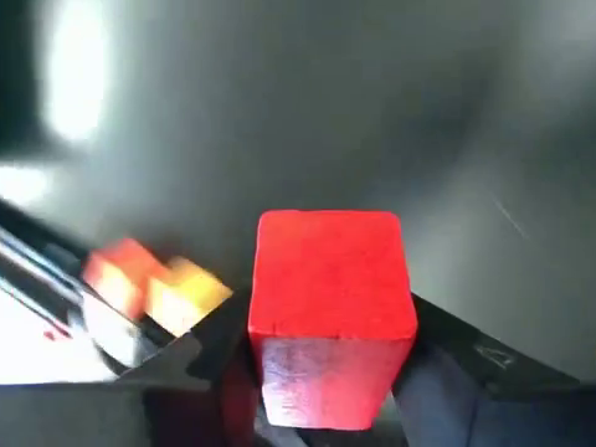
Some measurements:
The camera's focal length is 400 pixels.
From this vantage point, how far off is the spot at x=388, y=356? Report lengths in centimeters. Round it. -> 7 centimeters
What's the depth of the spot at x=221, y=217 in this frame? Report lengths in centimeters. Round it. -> 22 centimeters
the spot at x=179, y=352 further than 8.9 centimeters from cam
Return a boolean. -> false
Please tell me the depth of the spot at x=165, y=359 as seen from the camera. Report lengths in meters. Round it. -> 0.06 meters
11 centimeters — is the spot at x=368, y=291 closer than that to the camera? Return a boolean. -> true
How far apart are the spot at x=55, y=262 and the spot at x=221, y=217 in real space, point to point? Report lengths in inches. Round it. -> 5 inches
